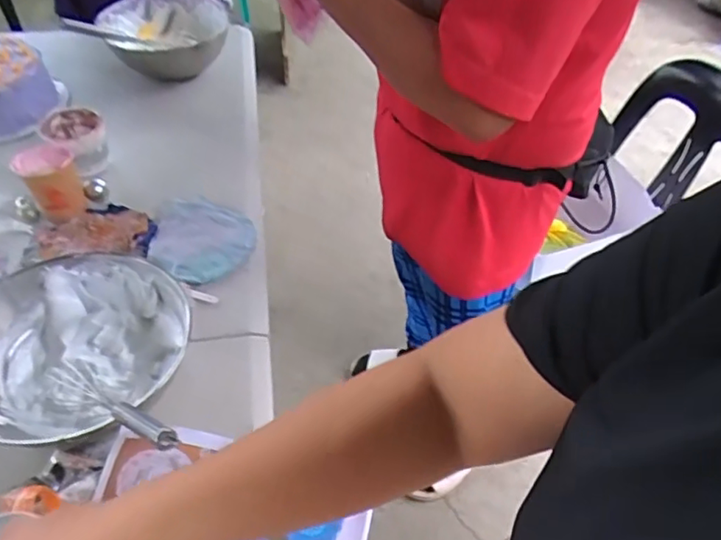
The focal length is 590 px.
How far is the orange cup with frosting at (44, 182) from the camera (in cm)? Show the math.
Edge pixels: (34, 145), (70, 219)
Actual size ≈ 12.0 cm
Size in the image = √((70 − 34)² + (219 − 145)²) = 82 px
Distance = focal length × actual size / size in the image = 590 × 12.0 / 82 = 86.3 cm
